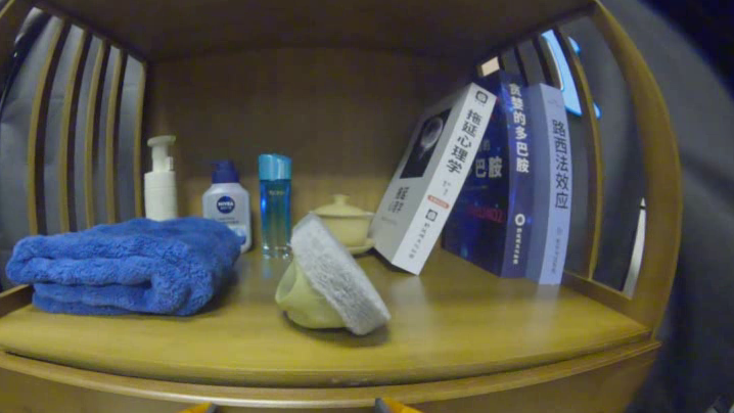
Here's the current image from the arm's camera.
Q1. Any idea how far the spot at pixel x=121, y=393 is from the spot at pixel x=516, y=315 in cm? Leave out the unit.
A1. 26.3

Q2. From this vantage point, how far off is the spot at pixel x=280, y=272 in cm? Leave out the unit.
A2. 32.3

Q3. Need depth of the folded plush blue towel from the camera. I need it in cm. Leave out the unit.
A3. 17.0

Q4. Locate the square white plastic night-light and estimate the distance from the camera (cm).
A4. no square white plastic night-light in view

